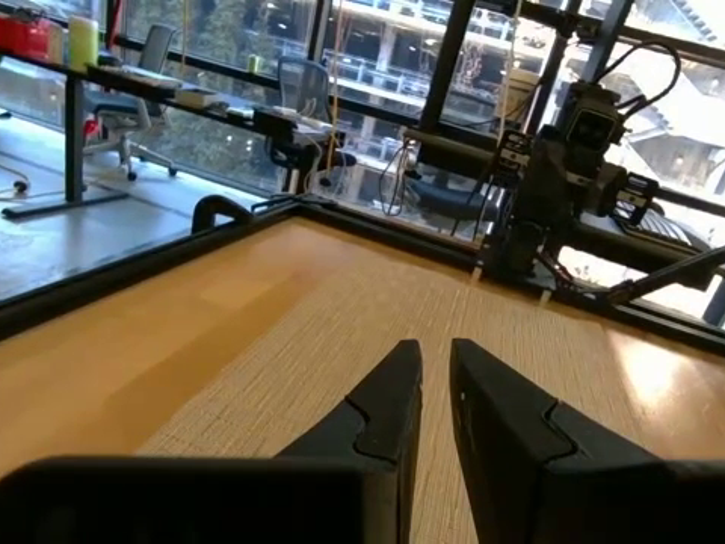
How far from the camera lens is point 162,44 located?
3.56 metres

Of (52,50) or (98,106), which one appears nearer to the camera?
(52,50)

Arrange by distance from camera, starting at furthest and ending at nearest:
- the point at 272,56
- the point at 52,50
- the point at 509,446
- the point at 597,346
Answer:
the point at 272,56
the point at 52,50
the point at 597,346
the point at 509,446

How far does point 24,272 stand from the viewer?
219.0 centimetres

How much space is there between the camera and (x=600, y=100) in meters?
0.59

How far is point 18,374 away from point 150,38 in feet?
12.63

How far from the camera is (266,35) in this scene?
11.067 feet

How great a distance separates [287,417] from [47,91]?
179.10 inches

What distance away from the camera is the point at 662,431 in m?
0.46

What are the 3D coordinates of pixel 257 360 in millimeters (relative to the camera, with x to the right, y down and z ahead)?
(-92, 78, 437)

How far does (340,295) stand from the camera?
0.59m

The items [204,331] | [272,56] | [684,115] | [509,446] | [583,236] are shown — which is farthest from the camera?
[272,56]

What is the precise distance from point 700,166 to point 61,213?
362.5 cm

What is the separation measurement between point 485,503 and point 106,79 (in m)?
2.53

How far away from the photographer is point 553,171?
1.888ft

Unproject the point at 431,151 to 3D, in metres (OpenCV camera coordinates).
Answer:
(0.159, -0.276, 1.120)

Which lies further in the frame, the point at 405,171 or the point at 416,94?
the point at 416,94

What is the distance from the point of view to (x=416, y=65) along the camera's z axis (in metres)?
3.06

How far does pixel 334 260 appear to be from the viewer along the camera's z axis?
0.69 meters

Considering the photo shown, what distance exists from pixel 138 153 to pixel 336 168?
2.15 meters

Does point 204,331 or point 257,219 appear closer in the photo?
point 204,331

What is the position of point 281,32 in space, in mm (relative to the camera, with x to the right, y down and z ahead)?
(-539, -1612, 3332)

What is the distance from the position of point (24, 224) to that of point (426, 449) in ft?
9.53
